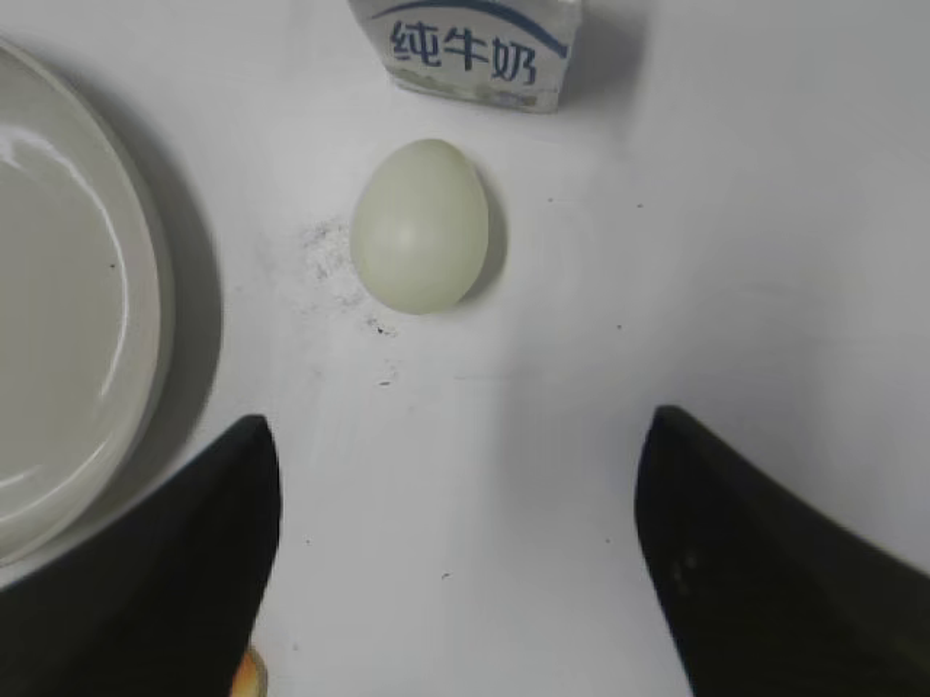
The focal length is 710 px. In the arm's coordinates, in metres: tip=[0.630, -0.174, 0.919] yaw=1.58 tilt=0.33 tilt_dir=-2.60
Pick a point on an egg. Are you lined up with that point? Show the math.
Egg: at (419, 222)
Spot straight below the gripper: (519, 340)
Error right in the image ≈ -0.030 m
Error up in the image ≈ 0.041 m
Image right, in the arm's axes = (cos(yaw), sin(yaw)) = (cos(1.58), sin(1.58)) = (-0.009, 1.000)
Image up, in the arm's axes = (-sin(yaw), cos(yaw)) = (-1.000, -0.009)
Move = error right * image right + error up * image up = -0.030 * (-0.009, 1.000) + 0.041 * (-1.000, -0.009) = (-0.041, -0.030) m
New position = tip + move = (0.630, -0.174) + (-0.041, -0.030) = (0.589, -0.204) m
Distance to move = sqrt((-0.041)^2 + (-0.030)^2) = 0.051 m
Lined up (within 0.02 m)? 0.051 >= 0.02, so no
